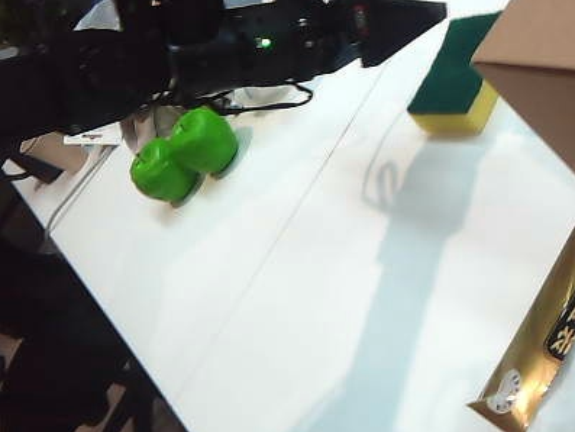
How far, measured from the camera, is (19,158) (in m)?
1.457

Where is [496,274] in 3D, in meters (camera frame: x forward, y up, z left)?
(0.450, -0.041, -0.146)

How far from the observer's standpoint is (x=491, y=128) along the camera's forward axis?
0.528 metres

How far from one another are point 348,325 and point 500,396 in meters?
0.217

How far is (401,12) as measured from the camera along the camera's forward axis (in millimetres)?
467

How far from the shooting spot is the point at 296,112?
79.7cm

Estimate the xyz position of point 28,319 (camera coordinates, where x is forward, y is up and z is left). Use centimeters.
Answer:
(177.1, -26.8, 66.2)

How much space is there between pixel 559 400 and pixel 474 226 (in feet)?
0.657

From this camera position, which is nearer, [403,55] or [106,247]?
[403,55]

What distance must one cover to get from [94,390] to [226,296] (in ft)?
4.241

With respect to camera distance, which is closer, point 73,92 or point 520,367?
point 520,367

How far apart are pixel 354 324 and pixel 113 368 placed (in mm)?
1518

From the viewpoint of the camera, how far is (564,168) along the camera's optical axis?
1.480 ft

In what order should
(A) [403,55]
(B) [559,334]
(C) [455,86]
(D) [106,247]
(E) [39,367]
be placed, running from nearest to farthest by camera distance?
(B) [559,334], (C) [455,86], (A) [403,55], (D) [106,247], (E) [39,367]

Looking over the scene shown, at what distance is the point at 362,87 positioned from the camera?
2.332 feet

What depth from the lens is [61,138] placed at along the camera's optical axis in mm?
1348

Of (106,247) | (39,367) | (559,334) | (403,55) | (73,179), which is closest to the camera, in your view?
(559,334)

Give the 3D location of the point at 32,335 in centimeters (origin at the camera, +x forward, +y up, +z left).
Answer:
(178.3, -31.1, 65.6)

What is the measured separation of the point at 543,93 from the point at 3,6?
63.85 inches

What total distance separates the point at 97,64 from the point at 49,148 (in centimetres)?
101.5

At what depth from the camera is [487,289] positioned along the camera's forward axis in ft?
1.472

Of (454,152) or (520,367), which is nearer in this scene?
(520,367)

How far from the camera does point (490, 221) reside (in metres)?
0.479
